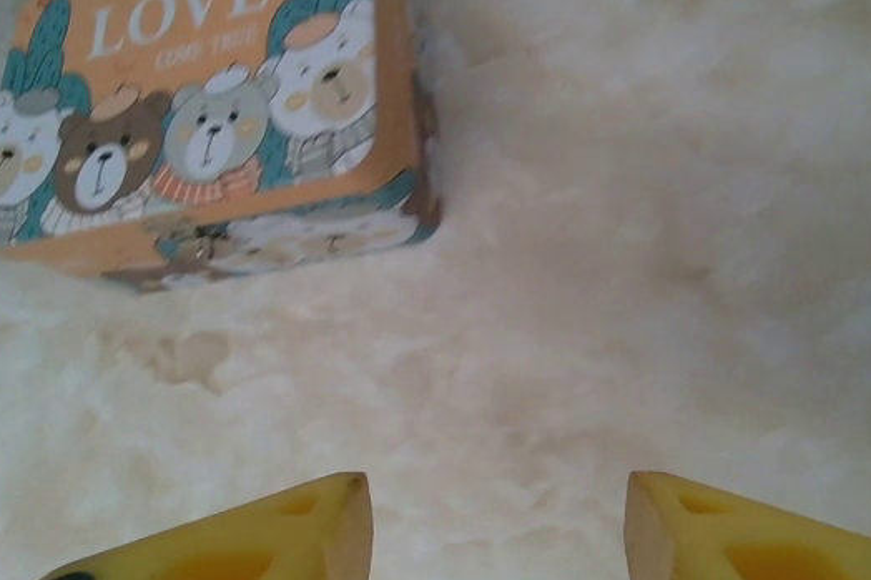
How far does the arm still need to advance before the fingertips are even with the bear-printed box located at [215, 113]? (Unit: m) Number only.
0.169

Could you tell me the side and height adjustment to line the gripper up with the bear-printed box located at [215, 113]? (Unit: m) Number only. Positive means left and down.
(+0.102, -0.016)

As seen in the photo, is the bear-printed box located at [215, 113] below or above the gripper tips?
above

